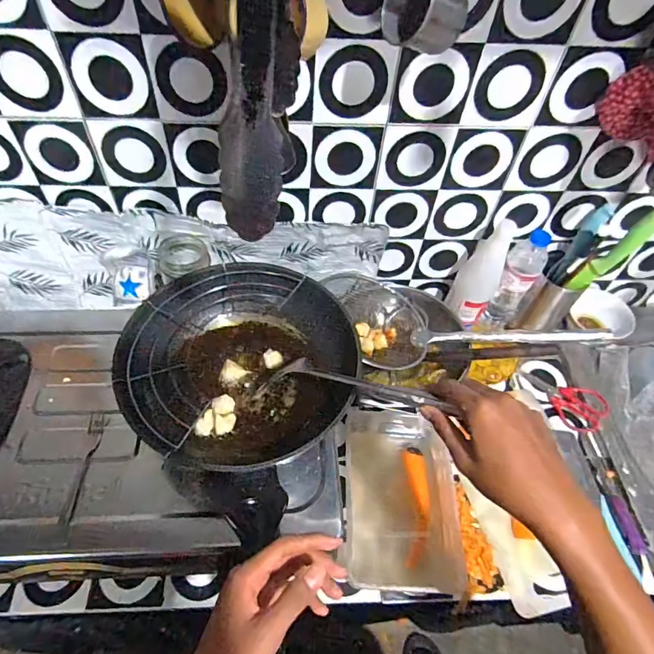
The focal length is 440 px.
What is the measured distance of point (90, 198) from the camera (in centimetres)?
67.7

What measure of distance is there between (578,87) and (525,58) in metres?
0.093

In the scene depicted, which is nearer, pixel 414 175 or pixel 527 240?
pixel 414 175

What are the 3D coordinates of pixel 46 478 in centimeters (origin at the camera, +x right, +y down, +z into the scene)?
(-36.9, 19.9, 56.1)

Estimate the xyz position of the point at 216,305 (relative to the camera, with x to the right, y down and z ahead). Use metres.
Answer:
(-0.167, -0.032, 0.658)

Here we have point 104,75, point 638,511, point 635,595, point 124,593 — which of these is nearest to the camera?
point 635,595

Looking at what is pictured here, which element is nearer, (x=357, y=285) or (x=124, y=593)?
(x=124, y=593)

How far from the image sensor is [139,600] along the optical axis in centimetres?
60.2

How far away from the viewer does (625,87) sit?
56.6 cm

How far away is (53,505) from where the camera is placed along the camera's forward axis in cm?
54.1

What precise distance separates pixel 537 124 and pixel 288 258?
423 mm

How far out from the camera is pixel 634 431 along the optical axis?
77.9cm

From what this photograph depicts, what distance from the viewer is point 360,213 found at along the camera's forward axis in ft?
2.398

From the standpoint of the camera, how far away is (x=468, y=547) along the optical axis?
655 mm

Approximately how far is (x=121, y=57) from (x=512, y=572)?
0.849 m

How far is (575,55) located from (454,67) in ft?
0.482

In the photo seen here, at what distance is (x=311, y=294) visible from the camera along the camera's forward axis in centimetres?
64.2

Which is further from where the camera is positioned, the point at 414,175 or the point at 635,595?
the point at 414,175

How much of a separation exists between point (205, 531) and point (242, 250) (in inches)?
17.87

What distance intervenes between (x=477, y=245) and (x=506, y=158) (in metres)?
0.171

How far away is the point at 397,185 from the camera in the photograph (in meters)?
0.690

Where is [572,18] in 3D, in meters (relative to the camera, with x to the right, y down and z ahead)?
(0.282, -0.355, 0.533)

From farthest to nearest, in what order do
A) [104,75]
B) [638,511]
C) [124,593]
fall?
[638,511] > [124,593] > [104,75]
